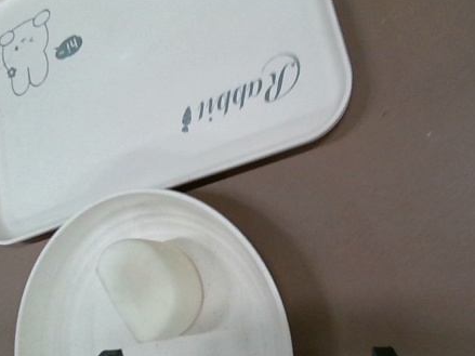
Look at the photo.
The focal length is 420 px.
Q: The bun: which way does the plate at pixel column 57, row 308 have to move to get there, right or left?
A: right
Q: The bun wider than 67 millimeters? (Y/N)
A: N
